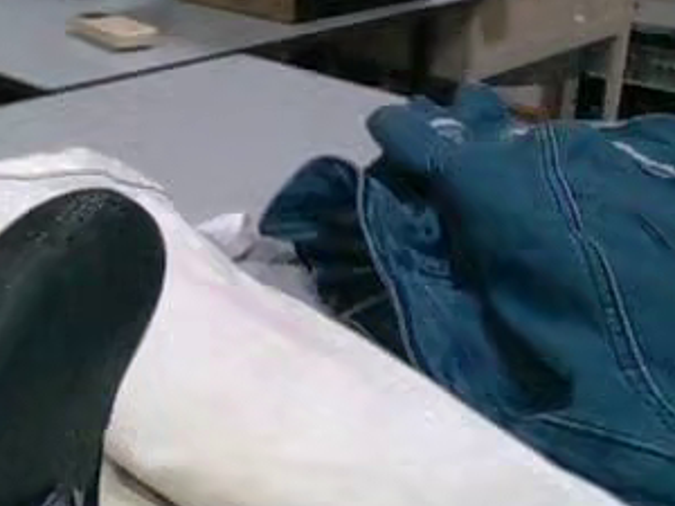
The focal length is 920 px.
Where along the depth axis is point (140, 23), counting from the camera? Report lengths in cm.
93.9 cm
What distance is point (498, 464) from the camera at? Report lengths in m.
0.245 m
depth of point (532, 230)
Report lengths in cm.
44.0 cm
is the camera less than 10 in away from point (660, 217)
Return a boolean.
false
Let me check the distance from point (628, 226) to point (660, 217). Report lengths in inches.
2.4 in
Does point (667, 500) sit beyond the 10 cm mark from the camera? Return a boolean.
true
